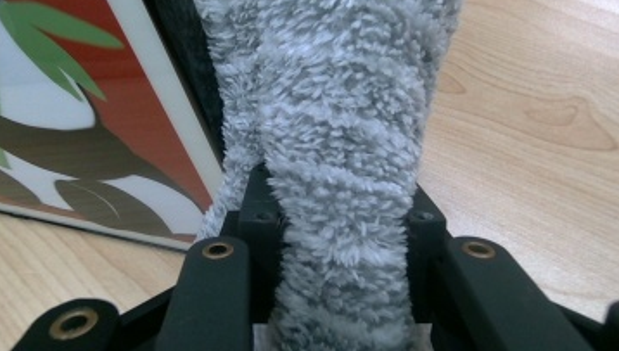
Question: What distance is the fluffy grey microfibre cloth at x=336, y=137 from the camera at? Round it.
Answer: Around 0.08 m.

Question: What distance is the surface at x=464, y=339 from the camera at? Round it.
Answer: Around 0.06 m.

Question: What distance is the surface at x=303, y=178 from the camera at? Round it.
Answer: Around 0.08 m.

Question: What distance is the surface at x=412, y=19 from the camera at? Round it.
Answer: Around 0.08 m.

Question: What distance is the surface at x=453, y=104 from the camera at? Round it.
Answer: Around 0.18 m.

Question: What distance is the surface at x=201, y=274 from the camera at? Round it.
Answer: Around 0.06 m.

